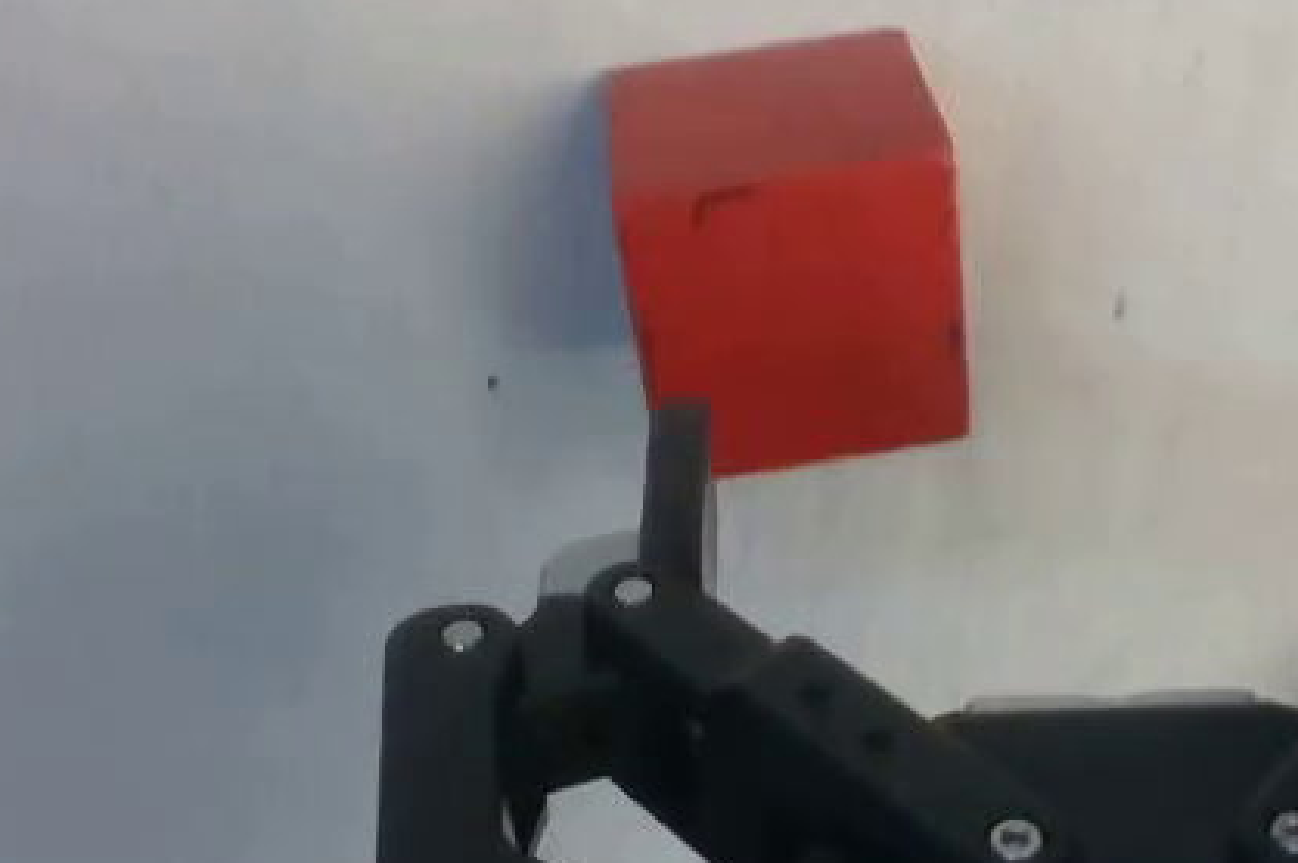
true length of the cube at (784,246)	6.9 cm
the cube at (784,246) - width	4.8 cm
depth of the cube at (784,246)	26.8 cm
